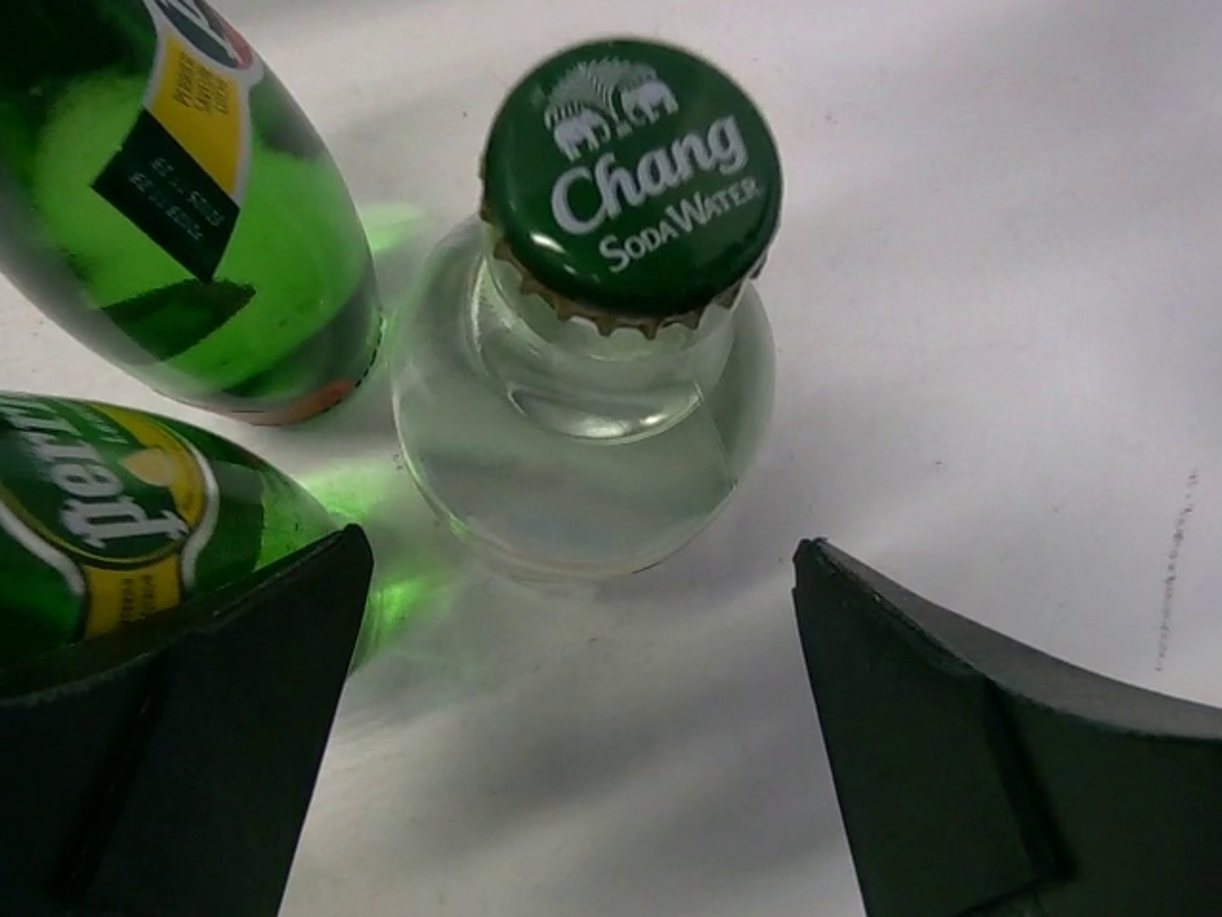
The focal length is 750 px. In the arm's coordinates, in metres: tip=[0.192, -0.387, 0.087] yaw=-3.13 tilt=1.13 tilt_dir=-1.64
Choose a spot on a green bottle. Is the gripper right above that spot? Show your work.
Green bottle: pixel (180, 224)
Where the gripper would land: (578, 552)
Gap right in the picture ≈ -0.069 m
Gap up in the picture ≈ 0.047 m
Picture right, in the arm's axes = (cos(yaw), sin(yaw)) = (cos(-3.13), sin(-3.13)) = (-1.000, -0.012)
Picture up, in the arm's axes = (-sin(yaw), cos(yaw)) = (0.012, -1.000)
Move = gap right * picture right + gap up * picture up = -0.069 * (-1.000, -0.012) + 0.047 * (0.012, -1.000) = (0.070, -0.046) m
New position = tip + move = (0.192, -0.387) + (0.070, -0.046) = (0.262, -0.433) m
Distance to move = sqrt(0.070^2 + (-0.046)^2) = 0.084 m
Lined up (within 0.02 m)? 0.084 >= 0.02, so no
